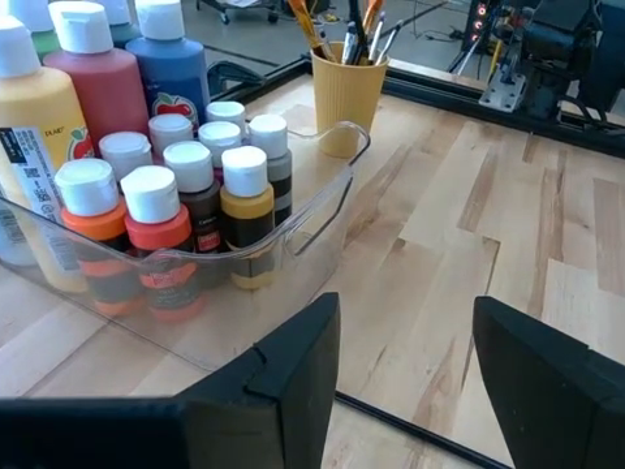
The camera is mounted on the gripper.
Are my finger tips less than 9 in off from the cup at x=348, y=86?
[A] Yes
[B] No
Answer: B
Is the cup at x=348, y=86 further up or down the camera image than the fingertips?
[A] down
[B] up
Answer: B
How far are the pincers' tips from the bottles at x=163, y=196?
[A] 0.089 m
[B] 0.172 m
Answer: B
